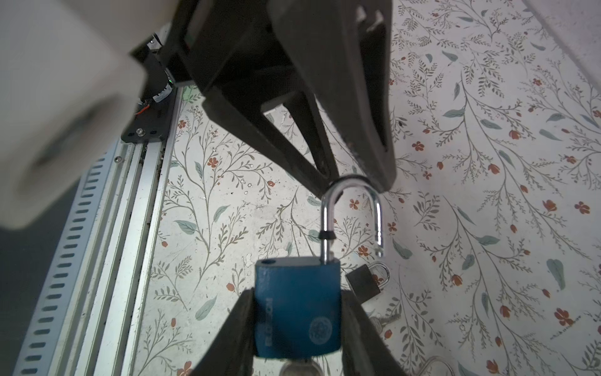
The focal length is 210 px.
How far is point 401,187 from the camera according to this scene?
29.5 centimetres

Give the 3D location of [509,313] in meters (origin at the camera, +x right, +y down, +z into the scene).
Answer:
(0.234, 0.137, 0.233)

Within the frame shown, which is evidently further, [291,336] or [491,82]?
[491,82]

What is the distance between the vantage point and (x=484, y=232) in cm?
26.8

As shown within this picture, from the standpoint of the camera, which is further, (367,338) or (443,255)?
(443,255)

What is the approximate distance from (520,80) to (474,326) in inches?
15.37

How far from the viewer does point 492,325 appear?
0.754ft

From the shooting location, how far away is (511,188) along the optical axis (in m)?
0.29

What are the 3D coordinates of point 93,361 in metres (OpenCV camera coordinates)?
(-0.226, 0.185, 0.231)

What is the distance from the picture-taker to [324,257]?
0.308 ft

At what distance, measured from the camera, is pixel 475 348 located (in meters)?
0.22

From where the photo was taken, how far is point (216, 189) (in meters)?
0.30

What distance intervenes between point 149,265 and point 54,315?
0.356 ft

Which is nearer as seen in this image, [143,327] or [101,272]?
[143,327]

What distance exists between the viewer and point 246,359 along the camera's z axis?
7.5 cm

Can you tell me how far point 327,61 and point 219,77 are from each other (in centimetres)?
4.7

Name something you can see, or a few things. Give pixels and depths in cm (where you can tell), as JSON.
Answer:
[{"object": "blue padlock", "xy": [297, 312], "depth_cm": 8.4}, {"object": "silver key", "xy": [299, 367]}, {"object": "base rail", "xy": [130, 201], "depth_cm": 30.0}, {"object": "small dark padlock", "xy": [364, 283], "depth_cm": 23.9}]
